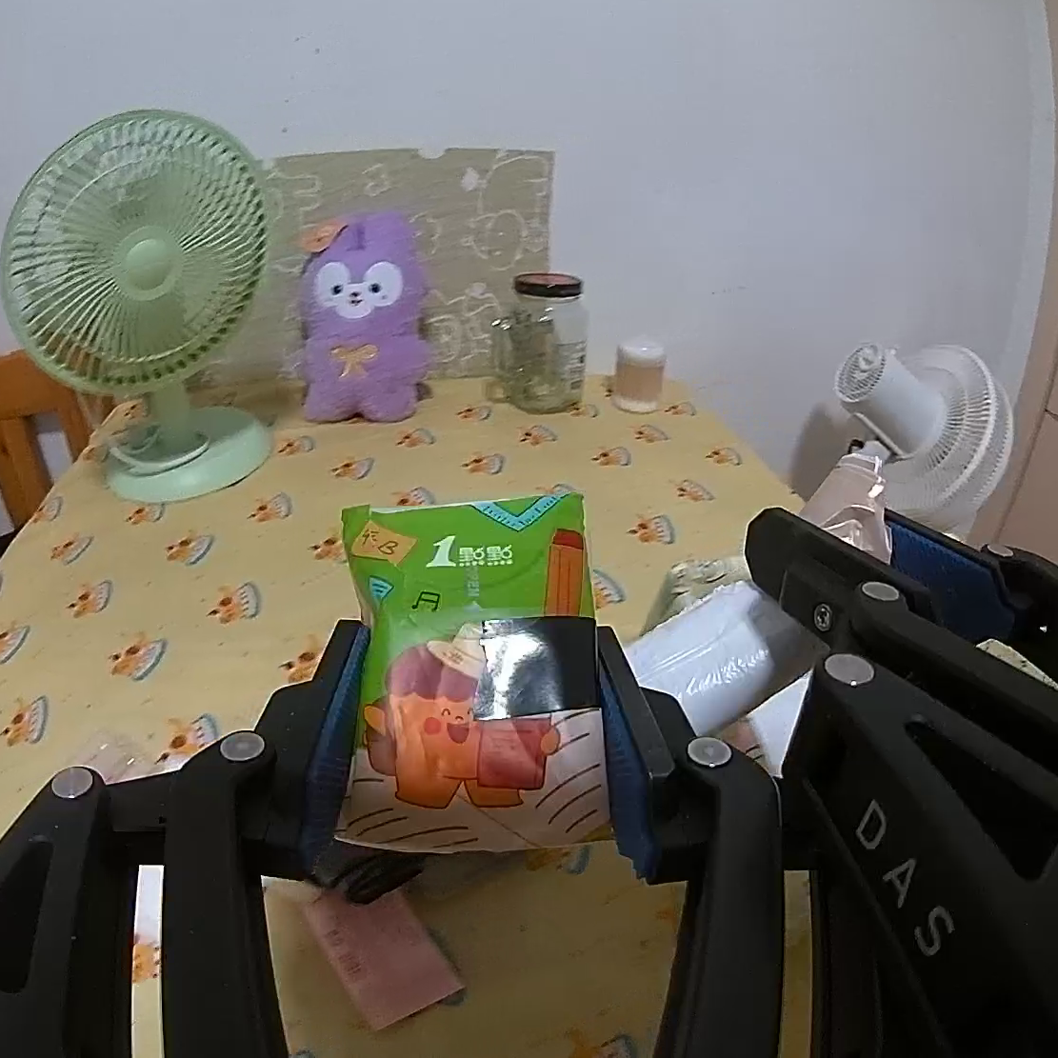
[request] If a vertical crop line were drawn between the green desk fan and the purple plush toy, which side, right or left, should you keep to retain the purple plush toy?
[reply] Right
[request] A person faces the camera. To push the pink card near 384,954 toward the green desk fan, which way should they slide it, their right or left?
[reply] Right
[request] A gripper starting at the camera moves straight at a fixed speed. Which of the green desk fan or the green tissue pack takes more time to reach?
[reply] The green desk fan
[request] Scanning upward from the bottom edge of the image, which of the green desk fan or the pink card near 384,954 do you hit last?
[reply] The green desk fan
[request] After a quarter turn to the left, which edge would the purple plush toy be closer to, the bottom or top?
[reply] Bottom
